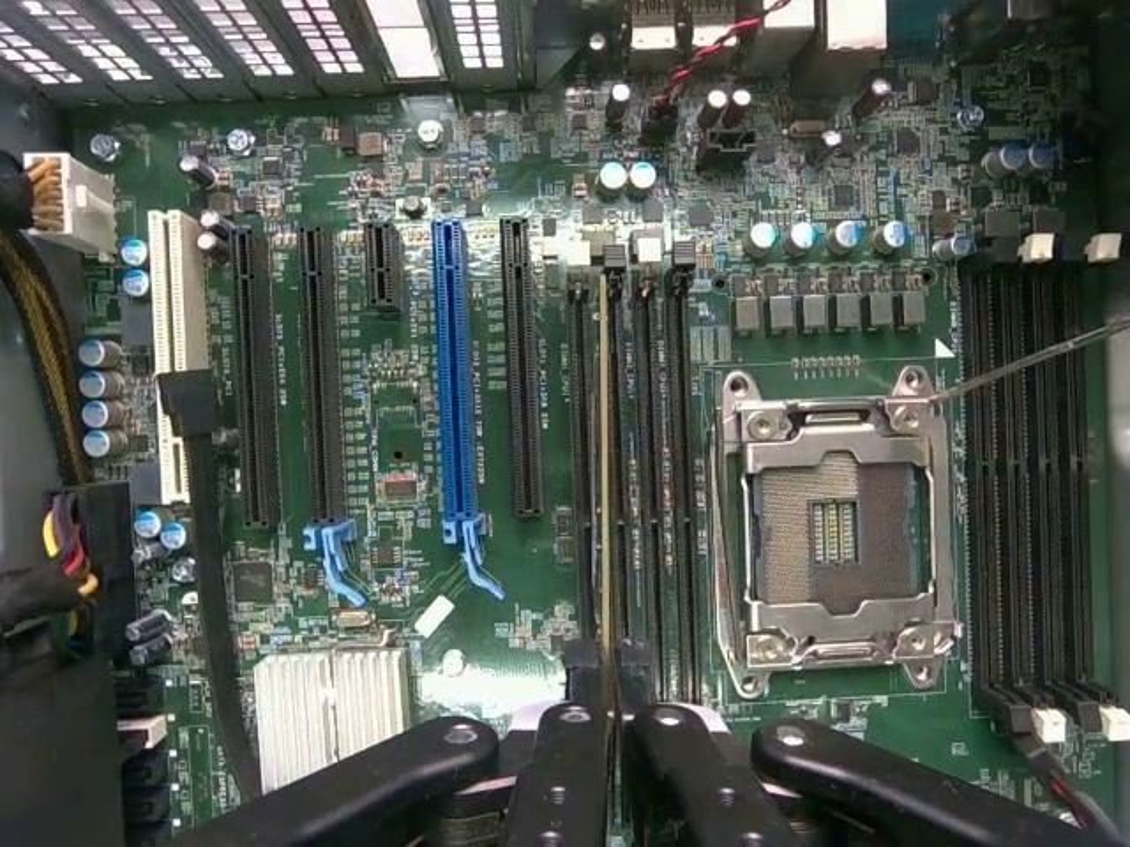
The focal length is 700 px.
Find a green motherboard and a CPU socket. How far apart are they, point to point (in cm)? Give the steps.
Green motherboard: at (343, 166), depth ≈ 21.7 cm
CPU socket: at (830, 489), depth ≈ 21.8 cm
Gap in the image plane ≈ 18.3 cm
Depth gap = 21.8 − 21.7 = 0.1 cm
Distance = √(gap in the image plane² + depth gap²) = √(18.3² + 0.1²) = 18.3 cm
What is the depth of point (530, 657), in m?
0.219
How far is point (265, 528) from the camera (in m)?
0.217
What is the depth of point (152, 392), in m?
0.216
